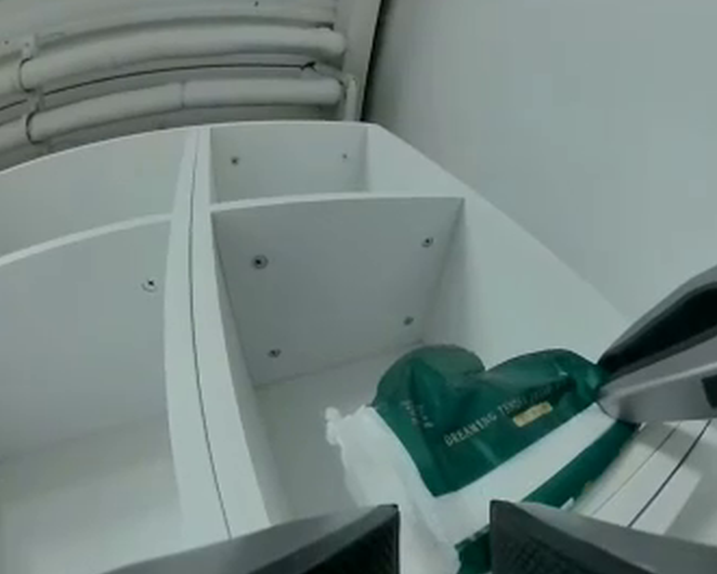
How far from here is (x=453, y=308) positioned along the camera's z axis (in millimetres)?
407

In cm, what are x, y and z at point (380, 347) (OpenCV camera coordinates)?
(2.9, 8.5, 45.9)

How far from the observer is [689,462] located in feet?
0.353

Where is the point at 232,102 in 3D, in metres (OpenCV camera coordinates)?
(-0.395, -0.560, 0.981)

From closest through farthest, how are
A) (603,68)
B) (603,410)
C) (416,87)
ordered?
(603,410) < (603,68) < (416,87)

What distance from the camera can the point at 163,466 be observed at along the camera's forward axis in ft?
1.047

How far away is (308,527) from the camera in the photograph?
0.067 metres

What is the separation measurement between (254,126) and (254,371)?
0.368 meters

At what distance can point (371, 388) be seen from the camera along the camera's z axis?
1.377ft

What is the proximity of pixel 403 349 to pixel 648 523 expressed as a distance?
0.395 metres

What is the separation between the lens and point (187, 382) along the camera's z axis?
145 mm

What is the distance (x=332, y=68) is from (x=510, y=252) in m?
1.232

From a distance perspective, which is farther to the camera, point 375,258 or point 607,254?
point 607,254

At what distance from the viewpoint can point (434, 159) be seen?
0.968 metres

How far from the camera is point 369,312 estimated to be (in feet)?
1.343

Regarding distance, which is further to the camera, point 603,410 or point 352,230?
point 352,230

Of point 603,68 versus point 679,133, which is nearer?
point 679,133

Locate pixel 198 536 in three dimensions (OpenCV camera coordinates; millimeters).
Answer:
(-62, 83, 95)

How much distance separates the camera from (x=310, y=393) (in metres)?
0.410

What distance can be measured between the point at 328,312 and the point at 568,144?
1.845ft

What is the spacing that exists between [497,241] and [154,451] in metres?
0.440

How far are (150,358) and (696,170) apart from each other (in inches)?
29.69

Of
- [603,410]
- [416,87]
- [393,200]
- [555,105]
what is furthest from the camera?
[416,87]
